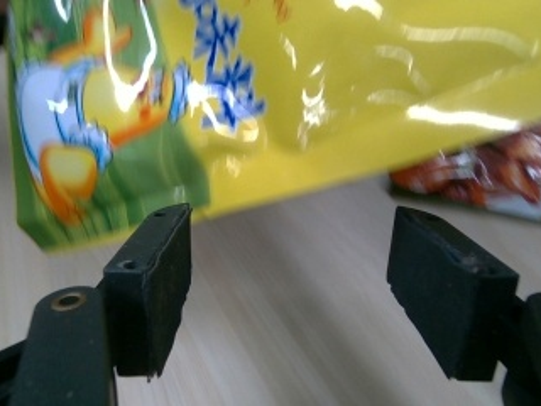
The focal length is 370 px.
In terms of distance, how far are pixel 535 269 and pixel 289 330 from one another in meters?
0.110

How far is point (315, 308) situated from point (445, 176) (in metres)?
0.098

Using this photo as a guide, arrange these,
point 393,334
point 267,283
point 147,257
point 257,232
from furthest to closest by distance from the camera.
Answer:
point 257,232
point 267,283
point 393,334
point 147,257

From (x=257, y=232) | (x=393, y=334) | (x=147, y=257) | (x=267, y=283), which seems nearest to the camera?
(x=147, y=257)

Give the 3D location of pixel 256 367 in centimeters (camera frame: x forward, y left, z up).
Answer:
(15.8, 0.6, -7.1)

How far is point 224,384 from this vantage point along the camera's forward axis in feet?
0.511

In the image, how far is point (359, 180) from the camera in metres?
0.213

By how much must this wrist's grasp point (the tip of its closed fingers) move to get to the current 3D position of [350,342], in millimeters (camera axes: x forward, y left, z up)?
(45, -30, -53)

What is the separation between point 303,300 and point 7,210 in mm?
225

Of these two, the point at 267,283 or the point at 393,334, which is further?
the point at 267,283

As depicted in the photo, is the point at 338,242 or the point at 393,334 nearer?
the point at 393,334

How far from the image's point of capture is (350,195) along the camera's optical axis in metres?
0.207

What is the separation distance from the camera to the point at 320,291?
17.5 cm

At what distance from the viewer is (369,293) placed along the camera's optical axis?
17.0cm

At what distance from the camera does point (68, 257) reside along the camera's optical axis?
0.218 metres

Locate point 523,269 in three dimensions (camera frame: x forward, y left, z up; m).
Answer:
(0.165, -0.111, -0.029)

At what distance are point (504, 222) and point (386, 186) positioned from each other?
0.190ft

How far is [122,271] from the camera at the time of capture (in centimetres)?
6.3

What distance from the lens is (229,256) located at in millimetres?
197

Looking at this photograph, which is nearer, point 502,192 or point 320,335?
point 320,335

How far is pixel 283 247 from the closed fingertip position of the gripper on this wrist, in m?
0.083

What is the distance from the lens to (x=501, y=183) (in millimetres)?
189

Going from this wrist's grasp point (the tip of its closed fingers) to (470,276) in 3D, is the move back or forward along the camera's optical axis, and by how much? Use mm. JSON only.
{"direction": "back", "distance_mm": 43}

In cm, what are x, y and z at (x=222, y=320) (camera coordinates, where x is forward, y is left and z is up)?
(17.4, 2.3, -5.6)

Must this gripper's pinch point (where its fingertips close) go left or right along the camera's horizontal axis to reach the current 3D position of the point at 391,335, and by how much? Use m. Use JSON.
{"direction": "right", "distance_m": 0.047}

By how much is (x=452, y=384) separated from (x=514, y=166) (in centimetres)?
11.6

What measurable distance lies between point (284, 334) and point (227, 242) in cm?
6.1
